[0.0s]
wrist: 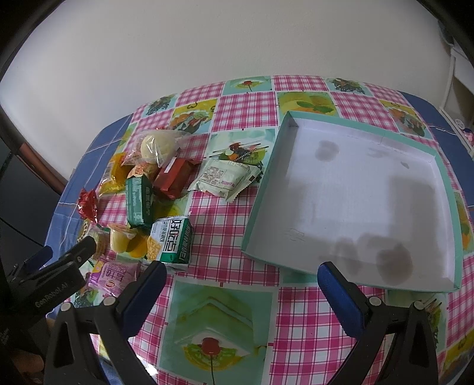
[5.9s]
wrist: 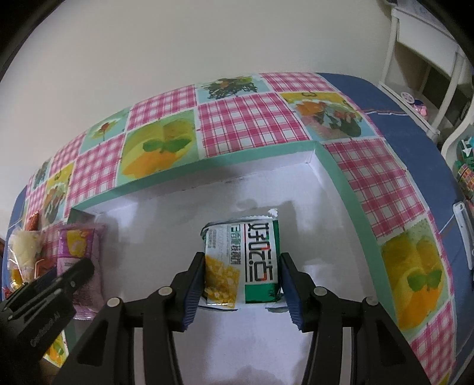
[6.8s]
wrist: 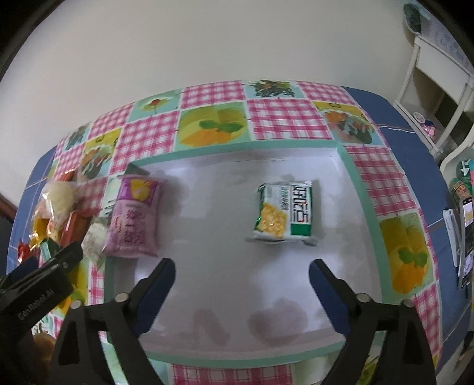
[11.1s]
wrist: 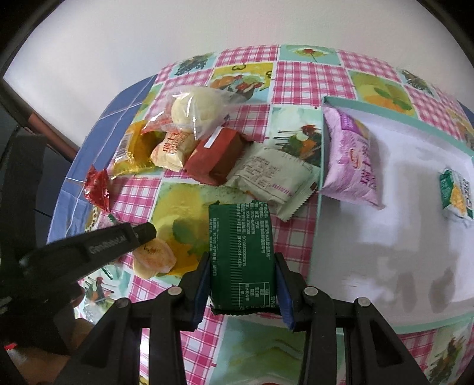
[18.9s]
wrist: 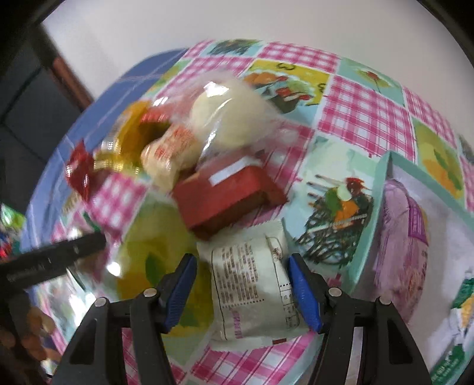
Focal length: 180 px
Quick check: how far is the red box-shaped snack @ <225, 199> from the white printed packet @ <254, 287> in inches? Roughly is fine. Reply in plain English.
It comes to 2 inches.
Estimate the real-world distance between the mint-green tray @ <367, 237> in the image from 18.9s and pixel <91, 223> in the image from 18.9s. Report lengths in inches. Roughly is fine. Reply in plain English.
Straight line: 10 inches.
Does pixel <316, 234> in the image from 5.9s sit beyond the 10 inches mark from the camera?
Nope
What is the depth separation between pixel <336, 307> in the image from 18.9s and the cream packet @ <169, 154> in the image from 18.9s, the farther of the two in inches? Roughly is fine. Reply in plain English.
The cream packet @ <169, 154> in the image from 18.9s sits 3 inches further back.
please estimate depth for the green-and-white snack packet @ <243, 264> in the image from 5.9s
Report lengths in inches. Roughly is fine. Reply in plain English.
Estimated at 4 inches.
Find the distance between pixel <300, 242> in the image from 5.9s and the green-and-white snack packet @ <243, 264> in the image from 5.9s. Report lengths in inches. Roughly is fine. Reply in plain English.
My estimate is 2 inches.
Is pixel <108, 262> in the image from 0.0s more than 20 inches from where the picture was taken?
Nope
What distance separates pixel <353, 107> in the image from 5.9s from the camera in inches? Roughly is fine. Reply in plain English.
I'd say 9 inches.
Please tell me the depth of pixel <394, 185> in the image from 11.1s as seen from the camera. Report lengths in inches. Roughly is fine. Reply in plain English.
It's roughly 5 inches from the lens.
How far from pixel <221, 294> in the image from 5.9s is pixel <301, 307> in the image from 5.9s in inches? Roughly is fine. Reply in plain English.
2 inches
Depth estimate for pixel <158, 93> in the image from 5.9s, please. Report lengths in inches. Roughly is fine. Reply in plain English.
Maybe 10 inches.
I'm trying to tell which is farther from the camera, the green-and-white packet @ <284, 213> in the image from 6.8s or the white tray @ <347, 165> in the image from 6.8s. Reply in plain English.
Probably the white tray.
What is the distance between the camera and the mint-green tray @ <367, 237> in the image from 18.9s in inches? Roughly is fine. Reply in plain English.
Approximately 4 inches.
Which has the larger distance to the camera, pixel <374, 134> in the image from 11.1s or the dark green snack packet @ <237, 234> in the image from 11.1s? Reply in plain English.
Pixel <374, 134> in the image from 11.1s, by depth.
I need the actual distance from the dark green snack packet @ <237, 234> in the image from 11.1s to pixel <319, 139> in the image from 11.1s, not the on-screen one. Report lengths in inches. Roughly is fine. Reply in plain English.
I get 6 inches.
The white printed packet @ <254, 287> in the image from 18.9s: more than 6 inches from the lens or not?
Nope
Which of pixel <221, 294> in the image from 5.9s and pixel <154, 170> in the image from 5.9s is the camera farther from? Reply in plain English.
Pixel <154, 170> in the image from 5.9s, it's more distant.
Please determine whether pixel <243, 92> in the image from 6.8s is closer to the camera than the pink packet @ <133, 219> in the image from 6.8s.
Nope
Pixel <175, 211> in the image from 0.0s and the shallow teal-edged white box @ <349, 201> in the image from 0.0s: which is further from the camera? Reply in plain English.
Pixel <175, 211> in the image from 0.0s lies farther out.
